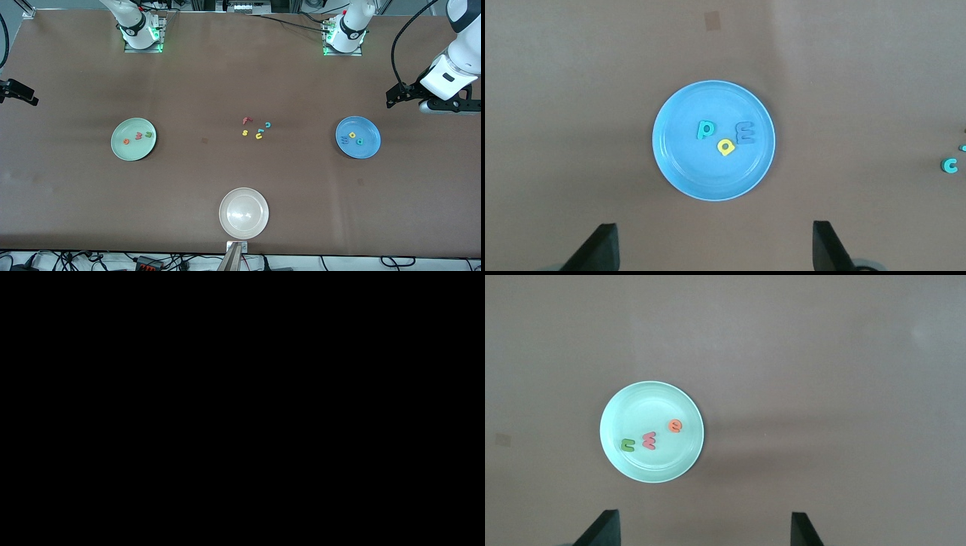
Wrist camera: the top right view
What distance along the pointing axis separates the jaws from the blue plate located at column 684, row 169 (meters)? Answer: It's 0.379 m.
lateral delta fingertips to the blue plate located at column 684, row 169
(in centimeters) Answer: It's 8.1 cm left.
